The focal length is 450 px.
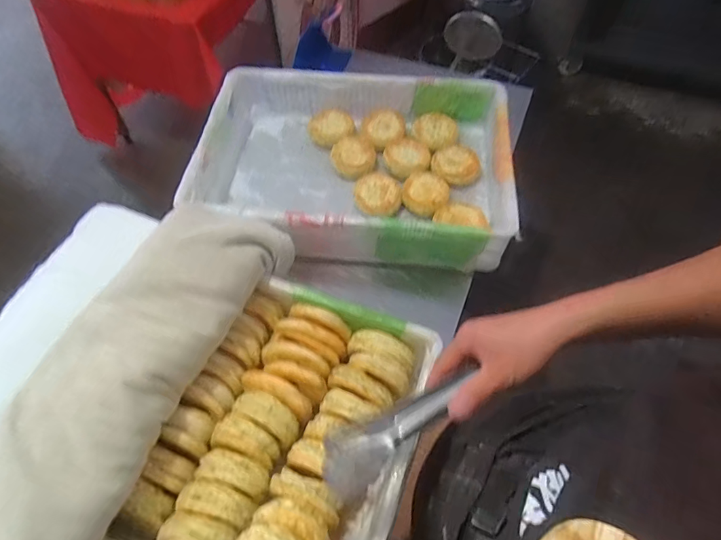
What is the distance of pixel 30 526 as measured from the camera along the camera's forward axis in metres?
0.462

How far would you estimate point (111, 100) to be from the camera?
199.8 cm

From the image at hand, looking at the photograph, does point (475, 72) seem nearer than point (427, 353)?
No

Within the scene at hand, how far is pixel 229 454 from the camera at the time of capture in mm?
601

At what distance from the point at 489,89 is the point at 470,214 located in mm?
300

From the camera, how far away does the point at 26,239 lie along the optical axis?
6.439 ft

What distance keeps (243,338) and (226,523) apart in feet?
0.812

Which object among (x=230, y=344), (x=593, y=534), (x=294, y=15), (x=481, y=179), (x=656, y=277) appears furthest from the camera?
(x=294, y=15)

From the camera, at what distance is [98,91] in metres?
1.957

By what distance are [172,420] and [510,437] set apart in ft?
1.439

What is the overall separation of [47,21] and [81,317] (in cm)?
165.8

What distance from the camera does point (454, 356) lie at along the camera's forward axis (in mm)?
486

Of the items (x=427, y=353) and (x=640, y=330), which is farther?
(x=427, y=353)

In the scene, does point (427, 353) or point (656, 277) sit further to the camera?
point (427, 353)

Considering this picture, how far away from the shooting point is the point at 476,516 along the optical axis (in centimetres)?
41.7

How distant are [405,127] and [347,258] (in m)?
0.368

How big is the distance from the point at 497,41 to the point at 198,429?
228.0cm

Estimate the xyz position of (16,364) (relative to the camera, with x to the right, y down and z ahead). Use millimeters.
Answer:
(-483, 133, 635)

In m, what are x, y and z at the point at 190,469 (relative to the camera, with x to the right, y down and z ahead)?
(-0.232, 0.273, 0.618)

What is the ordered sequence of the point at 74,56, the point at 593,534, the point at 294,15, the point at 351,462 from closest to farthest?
the point at 593,534, the point at 351,462, the point at 294,15, the point at 74,56

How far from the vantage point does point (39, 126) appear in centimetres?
230.3

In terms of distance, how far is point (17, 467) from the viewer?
48.5 cm

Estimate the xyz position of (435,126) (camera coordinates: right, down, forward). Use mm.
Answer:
(170, -325, 1024)
